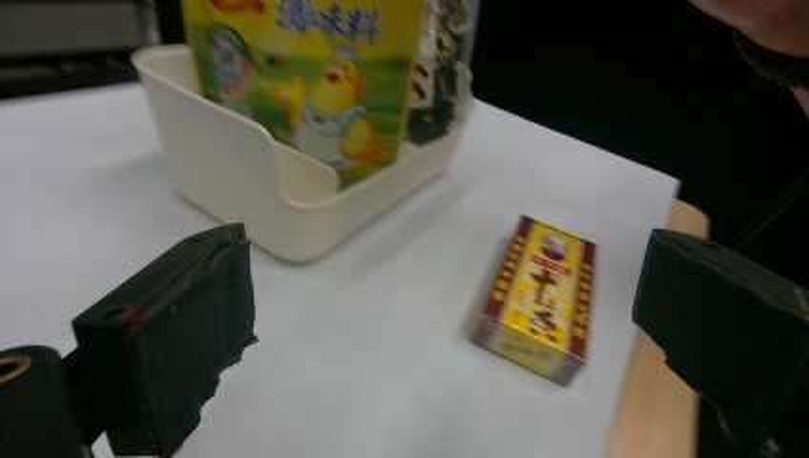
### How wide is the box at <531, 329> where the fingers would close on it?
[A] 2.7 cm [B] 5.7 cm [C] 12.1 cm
B

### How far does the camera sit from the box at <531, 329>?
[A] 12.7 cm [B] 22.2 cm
B

